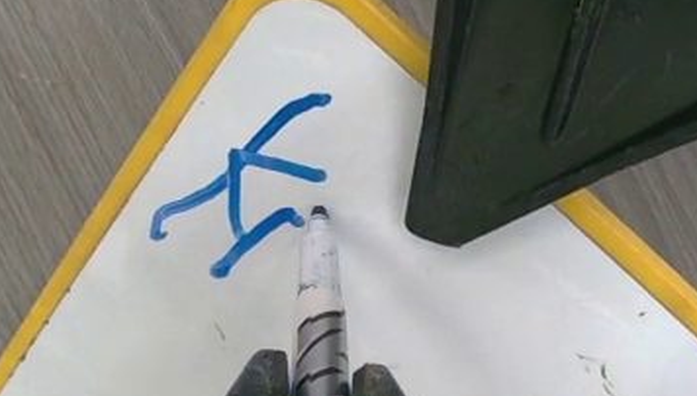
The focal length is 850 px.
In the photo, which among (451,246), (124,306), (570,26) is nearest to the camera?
(570,26)

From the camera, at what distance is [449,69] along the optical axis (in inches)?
6.01

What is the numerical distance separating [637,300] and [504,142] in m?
0.046

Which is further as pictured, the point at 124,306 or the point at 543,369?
the point at 124,306

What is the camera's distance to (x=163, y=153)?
7.95 inches

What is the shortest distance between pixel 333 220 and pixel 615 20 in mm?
78

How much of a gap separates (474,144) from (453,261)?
0.114ft

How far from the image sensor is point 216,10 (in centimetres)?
35.3

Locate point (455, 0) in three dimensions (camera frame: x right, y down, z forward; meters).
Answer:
(0.018, -0.032, 0.143)

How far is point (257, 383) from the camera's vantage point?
0.129 metres

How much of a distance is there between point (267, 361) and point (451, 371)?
0.228ft

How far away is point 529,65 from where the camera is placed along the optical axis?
150 millimetres

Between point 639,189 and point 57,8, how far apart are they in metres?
0.261

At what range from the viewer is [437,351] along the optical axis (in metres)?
0.198

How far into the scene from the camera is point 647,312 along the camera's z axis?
0.174m

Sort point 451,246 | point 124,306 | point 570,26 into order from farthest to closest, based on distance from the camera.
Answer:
point 124,306
point 451,246
point 570,26

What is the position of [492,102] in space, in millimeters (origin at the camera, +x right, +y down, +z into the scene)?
(26, -17, 156)

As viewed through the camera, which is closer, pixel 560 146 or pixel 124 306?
pixel 560 146

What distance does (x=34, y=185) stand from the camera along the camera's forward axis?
32.0 centimetres

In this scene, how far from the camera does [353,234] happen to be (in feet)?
0.634

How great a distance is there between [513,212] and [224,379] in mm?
101

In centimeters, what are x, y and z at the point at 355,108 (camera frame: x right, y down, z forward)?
(0.1, -1.8, 18.0)
